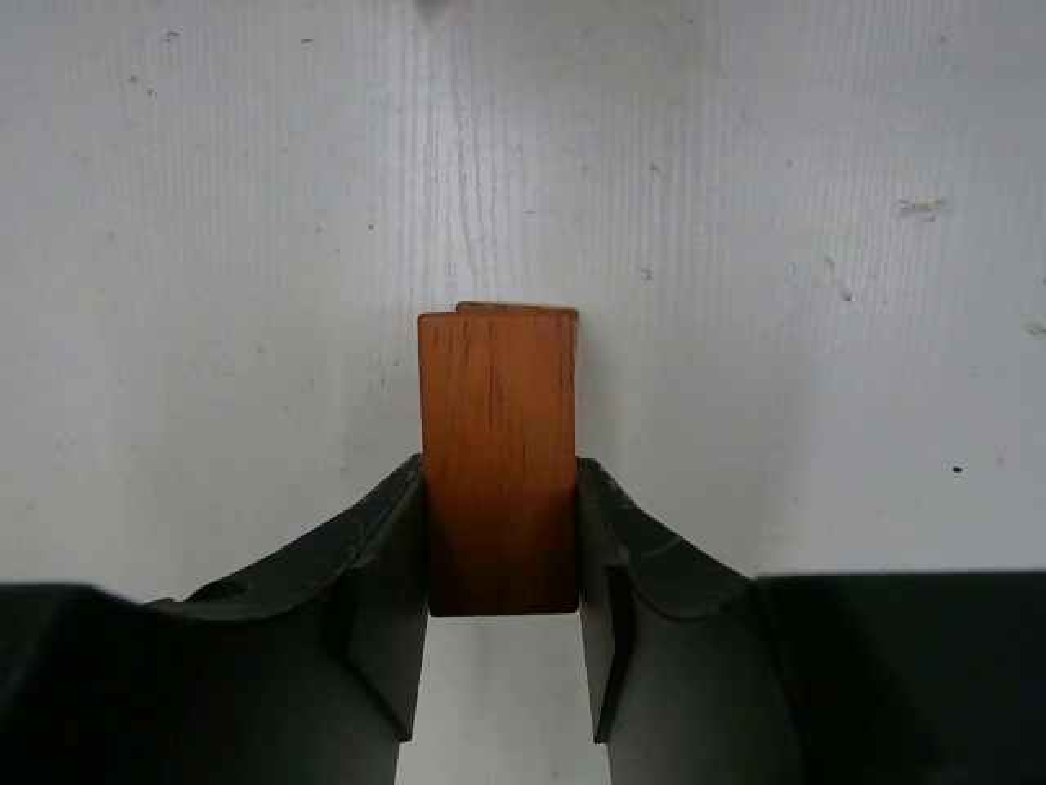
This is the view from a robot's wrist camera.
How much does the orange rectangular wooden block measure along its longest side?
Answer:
roughly 60 mm
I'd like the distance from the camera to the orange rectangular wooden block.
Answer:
roughly 122 mm
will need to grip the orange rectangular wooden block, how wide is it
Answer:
roughly 29 mm
